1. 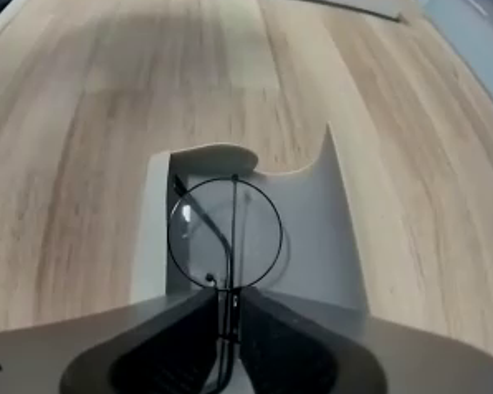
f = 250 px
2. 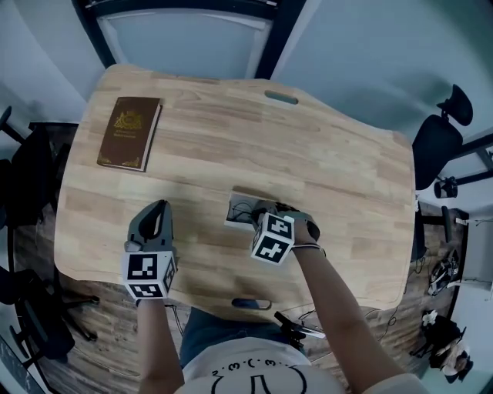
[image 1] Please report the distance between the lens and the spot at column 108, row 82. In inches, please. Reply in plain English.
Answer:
Approximately 6.2 inches.
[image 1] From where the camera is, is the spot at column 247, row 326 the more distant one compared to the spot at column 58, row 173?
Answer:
No.
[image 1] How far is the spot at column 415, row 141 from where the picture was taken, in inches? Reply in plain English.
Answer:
7.4 inches from the camera.
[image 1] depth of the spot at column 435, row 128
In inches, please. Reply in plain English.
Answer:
Around 8.0 inches.
